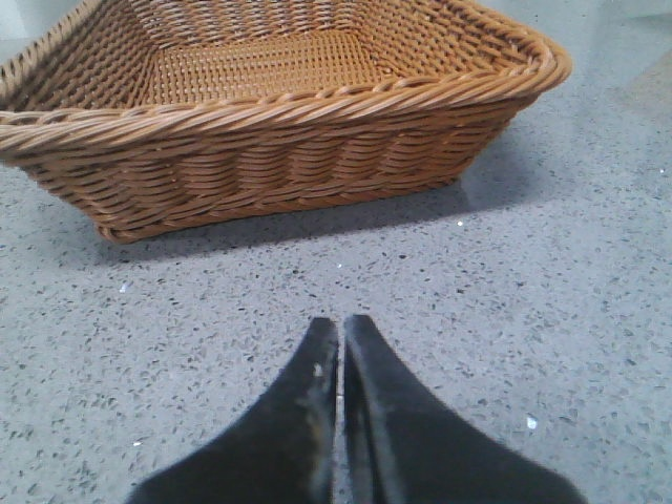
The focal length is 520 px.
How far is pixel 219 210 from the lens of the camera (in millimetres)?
226

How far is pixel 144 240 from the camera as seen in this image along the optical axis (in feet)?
0.755

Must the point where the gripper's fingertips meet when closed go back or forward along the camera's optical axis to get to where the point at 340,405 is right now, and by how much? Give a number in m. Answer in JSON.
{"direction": "forward", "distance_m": 0.033}

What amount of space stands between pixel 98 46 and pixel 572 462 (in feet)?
1.093

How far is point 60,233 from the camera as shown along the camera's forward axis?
23.8cm

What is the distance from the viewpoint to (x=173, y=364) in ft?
0.565

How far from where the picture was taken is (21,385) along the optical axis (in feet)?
0.549

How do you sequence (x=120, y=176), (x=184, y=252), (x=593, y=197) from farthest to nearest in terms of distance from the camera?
(x=593, y=197) → (x=184, y=252) → (x=120, y=176)

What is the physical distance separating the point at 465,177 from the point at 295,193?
3.64 inches

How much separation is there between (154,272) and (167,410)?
0.070 metres

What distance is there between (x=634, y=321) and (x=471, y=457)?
0.148m

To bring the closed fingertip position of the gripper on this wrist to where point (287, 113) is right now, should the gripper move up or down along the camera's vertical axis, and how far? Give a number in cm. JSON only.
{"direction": "up", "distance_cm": 7.4}

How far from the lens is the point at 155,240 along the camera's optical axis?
0.755ft

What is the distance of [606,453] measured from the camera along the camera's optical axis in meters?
0.141

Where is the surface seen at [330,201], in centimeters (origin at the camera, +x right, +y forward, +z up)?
(-0.3, 23.8, 1.4)

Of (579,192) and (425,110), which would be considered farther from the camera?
(579,192)

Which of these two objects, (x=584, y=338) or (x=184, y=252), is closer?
(x=584, y=338)

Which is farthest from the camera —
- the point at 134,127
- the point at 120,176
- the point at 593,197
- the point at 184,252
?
the point at 593,197

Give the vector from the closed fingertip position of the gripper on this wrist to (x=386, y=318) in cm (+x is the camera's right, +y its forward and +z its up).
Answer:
(1.8, 6.9, 0.2)

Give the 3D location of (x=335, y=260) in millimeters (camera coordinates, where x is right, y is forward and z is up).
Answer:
(0, 213, -12)

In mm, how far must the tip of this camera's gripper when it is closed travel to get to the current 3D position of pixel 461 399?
58

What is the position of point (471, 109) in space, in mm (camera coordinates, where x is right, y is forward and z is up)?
(52, 198, 46)

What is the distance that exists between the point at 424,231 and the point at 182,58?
0.280 metres

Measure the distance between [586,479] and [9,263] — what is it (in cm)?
22.6

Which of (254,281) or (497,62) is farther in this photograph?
(497,62)

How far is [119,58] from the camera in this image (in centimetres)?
34.8

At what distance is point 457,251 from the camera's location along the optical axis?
215 millimetres
